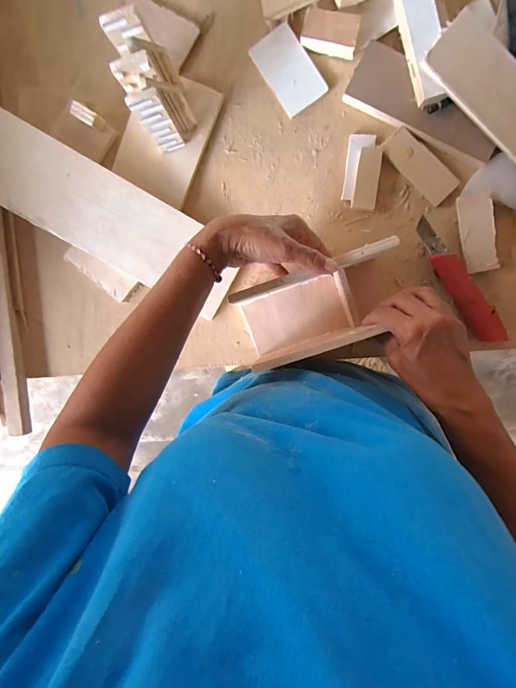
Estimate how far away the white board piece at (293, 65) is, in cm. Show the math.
Edges: (266, 35), (311, 105)
True size: about 9.6 cm
Size in pixels = sqrt((311 - 266)^2 + (105 - 35)^2) = 83 px
Focal length: about 330 px
Depth = focal length * true size / size in pixels = 330 * 9.6 / 83 = 38.2 cm
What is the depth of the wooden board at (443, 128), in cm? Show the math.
Edges: (352, 75), (495, 147)
True size: about 17.5 cm
Size in pixels = sqrt((495 - 352)^2 + (147 - 75)^2) = 160 px
Depth = focal length * true size / size in pixels = 330 * 17.5 / 160 = 36.1 cm
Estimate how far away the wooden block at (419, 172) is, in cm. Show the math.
Edges: (389, 136), (449, 196)
True size: about 9.7 cm
Size in pixels = sqrt((449 - 389)^2 + (196 - 136)^2) = 85 px
Depth = focal length * true size / size in pixels = 330 * 9.7 / 85 = 37.7 cm
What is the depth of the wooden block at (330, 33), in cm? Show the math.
Edges: (302, 26), (357, 38)
True size: about 6.2 cm
Size in pixels = sqrt((357 - 302)^2 + (38 - 26)^2) = 56 px
Depth = focal length * true size / size in pixels = 330 * 6.2 / 56 = 36.5 cm
